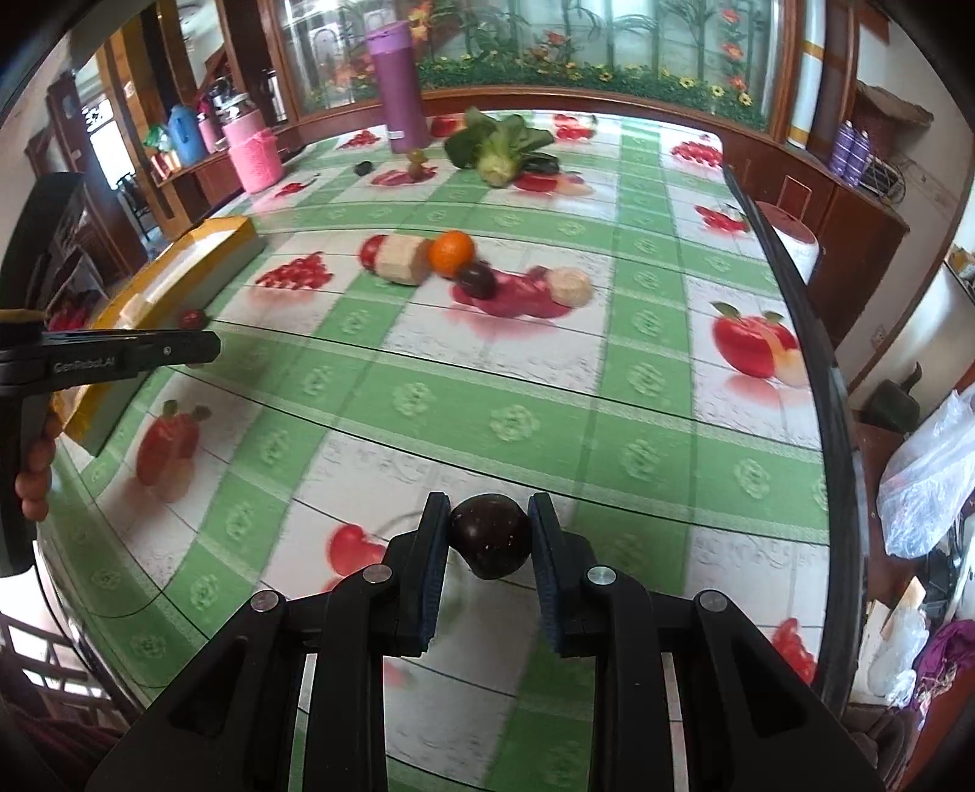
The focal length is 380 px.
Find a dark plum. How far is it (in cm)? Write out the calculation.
Pixel: (489, 535)
Endpoints: (463, 558), (521, 508)
Size in the image = √((521 - 463)² + (558 - 508)²) = 77 px
Actual size ≈ 2.3 cm
Depth = focal length × actual size / size in the image = 380 × 2.3 / 77 = 11.4 cm
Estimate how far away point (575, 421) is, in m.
0.189
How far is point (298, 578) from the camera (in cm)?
15.1
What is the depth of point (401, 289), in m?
0.261
